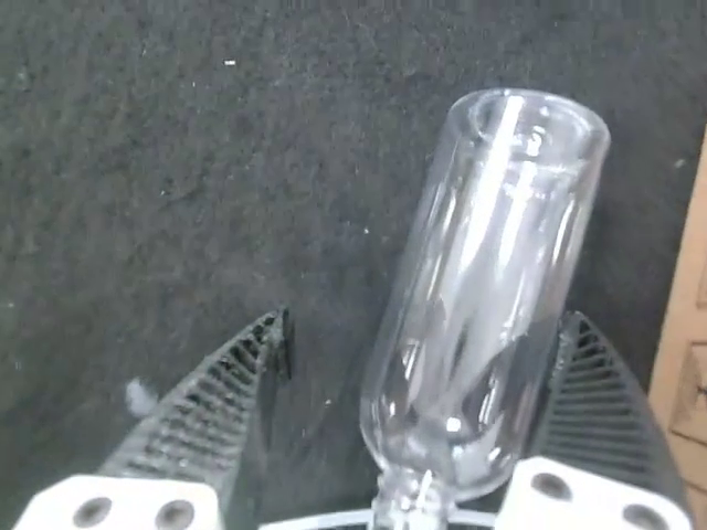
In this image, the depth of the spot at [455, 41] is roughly 14.3 cm.
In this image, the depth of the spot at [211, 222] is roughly 14.9 cm.
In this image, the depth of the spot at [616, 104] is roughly 13.5 cm.
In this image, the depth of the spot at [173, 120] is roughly 15.4 cm.
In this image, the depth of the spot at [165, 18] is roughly 15.8 cm.
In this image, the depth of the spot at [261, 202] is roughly 14.7 cm.
